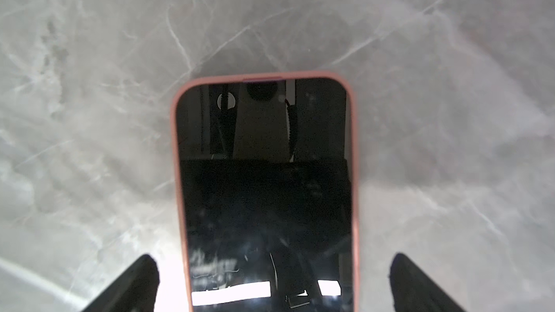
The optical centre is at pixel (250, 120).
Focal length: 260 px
Position of the phone w.r.t. the fingertips, camera axes x forward, y left, z up, in cm.
Answer:
(2.4, 0.2, 1.8)
